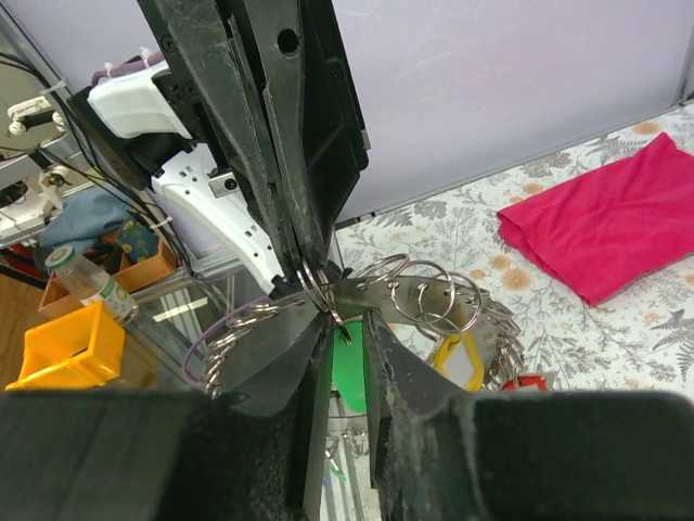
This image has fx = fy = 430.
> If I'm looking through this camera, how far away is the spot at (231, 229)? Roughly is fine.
50 cm
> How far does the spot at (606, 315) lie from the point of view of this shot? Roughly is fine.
52 cm
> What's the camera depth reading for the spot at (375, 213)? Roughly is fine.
80 cm
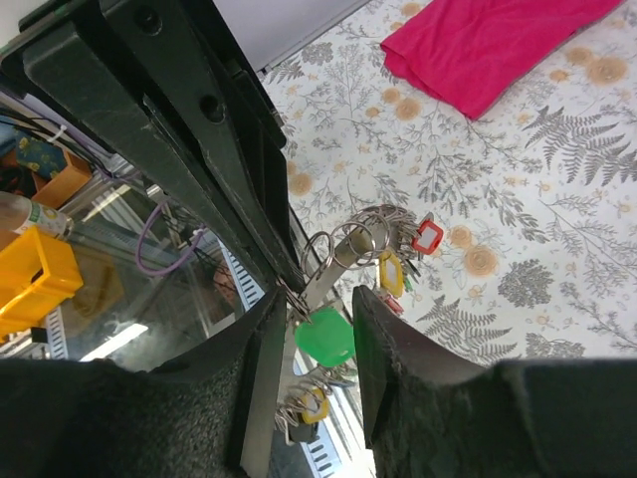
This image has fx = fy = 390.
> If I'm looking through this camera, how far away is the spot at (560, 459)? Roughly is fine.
3 cm
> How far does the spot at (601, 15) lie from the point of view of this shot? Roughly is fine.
53 cm
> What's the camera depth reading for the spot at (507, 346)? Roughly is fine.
45 cm
